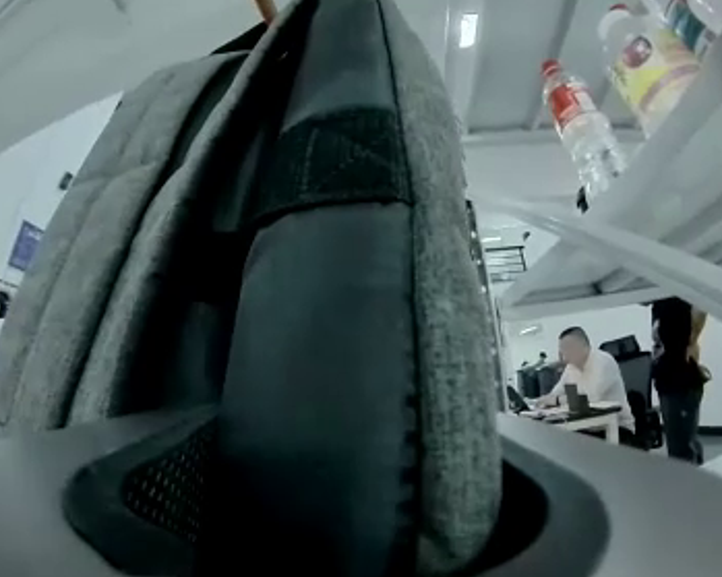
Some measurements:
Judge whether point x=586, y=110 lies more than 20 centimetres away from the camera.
Yes
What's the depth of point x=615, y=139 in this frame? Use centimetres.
26.5 centimetres
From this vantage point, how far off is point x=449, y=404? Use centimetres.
7.4 centimetres
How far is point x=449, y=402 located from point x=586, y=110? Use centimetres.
38.3 centimetres
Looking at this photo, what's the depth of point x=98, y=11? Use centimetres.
84.8 centimetres
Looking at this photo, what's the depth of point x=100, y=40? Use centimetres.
97.9 centimetres
